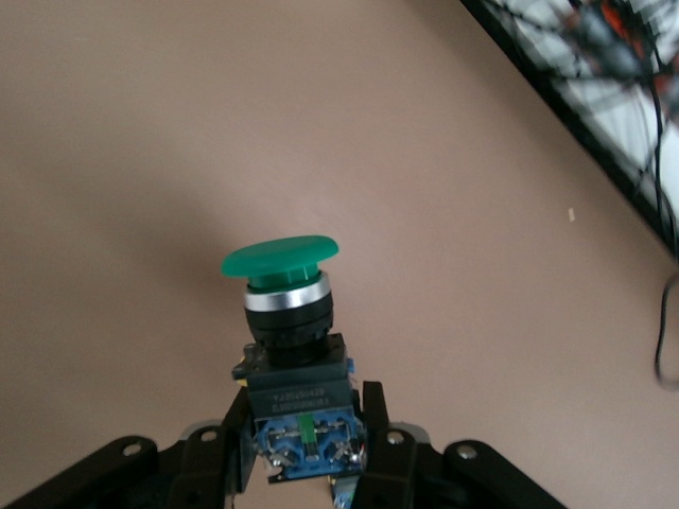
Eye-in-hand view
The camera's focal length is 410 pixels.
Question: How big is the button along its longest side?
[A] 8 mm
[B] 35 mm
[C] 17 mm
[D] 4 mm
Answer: [B]

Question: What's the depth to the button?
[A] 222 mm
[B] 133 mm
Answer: [B]

